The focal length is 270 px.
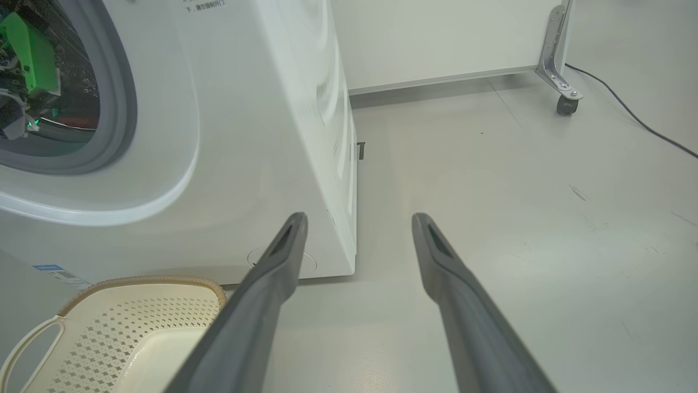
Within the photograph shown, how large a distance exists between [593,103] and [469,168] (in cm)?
44.8

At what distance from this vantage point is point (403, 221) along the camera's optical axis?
535mm

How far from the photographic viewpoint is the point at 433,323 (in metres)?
0.392

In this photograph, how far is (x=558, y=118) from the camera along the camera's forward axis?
27.16 inches

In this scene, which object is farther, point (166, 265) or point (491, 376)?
point (166, 265)

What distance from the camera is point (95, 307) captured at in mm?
375

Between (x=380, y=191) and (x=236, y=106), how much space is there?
1.377 feet

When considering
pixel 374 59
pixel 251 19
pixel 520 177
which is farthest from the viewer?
pixel 374 59

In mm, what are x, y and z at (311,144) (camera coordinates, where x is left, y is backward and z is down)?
(36, -264, -48)

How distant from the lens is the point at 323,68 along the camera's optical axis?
36.4 centimetres

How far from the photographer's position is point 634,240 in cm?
42.9

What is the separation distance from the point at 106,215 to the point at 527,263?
62.5 cm

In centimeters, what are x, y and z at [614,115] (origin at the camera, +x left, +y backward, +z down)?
(-68.2, -65.8, -20.1)

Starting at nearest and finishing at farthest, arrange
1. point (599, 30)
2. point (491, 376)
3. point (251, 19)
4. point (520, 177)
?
point (491, 376), point (251, 19), point (520, 177), point (599, 30)

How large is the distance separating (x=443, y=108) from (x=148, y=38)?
2.474ft

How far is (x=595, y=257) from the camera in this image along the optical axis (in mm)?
423

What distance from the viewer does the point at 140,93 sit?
234 mm

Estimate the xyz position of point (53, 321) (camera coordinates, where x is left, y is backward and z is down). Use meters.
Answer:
(0.396, -0.337, 0.171)

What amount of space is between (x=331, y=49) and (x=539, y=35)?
612 millimetres

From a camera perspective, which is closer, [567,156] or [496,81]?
[567,156]

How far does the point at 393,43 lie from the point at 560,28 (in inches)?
17.21

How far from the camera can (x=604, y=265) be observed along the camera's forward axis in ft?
1.352

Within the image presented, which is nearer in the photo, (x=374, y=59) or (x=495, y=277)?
(x=495, y=277)
